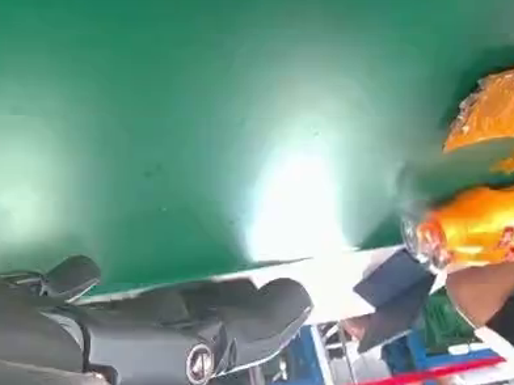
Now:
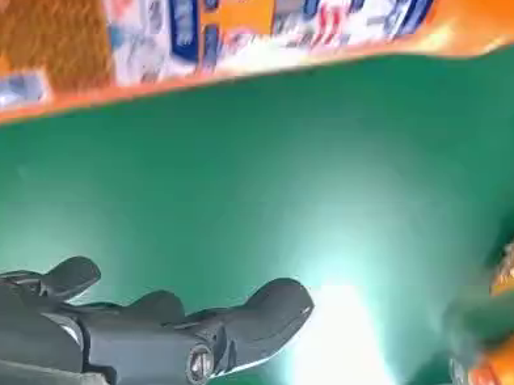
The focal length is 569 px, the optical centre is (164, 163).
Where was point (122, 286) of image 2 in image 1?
[107, 138]
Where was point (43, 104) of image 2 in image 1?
out of view
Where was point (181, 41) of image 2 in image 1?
out of view
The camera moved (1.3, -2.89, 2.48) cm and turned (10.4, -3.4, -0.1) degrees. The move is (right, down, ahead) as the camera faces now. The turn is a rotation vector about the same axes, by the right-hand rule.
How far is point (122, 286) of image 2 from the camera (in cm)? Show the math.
Match in image 1: (107, 138)
Lens distortion: small
With the camera's turn undone = (107, 138) rotated by (-10.4, 3.4, 0.1) degrees = (141, 242)
Shift in y = 242 - 286 = -44 px
Pixels from centre = 242 - 163 = 79 px
Depth = (focal length * move down - pixels from centre * move ahead) / shift = (569 * (-2.89) - 79 * 2.48) / (-44) = (-1644.41 - 195.92) / (-44) = -1840.33 / (-44) = 41.8 cm
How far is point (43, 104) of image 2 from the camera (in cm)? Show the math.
Match in image 1: out of view, so can't triangulate
Depth by eye ≈ 17.5 cm
